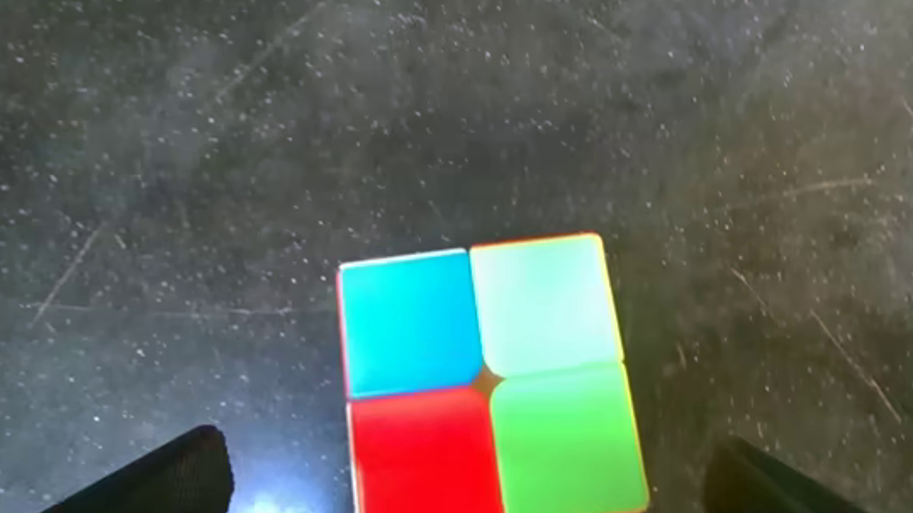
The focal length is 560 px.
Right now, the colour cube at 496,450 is 0.7 cm from the gripper tips.
